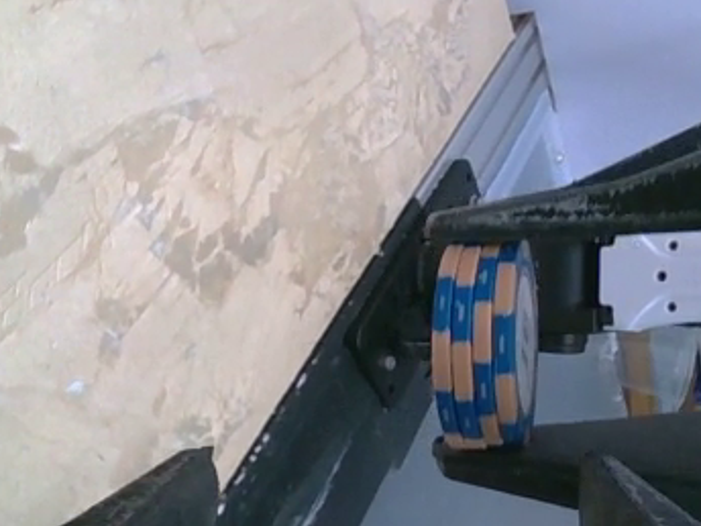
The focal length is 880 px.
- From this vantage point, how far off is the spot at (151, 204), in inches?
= 16.4
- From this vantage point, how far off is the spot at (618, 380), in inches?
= 38.4
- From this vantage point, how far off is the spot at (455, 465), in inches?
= 6.4
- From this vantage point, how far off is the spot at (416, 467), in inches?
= 24.1
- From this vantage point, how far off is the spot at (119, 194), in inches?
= 15.7
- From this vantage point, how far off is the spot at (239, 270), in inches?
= 18.4
